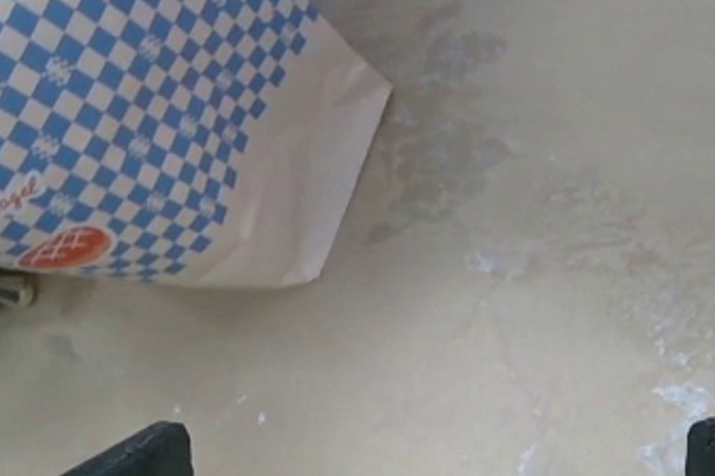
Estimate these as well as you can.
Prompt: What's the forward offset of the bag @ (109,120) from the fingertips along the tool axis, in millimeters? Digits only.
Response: 276

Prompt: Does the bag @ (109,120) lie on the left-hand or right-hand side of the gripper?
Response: left

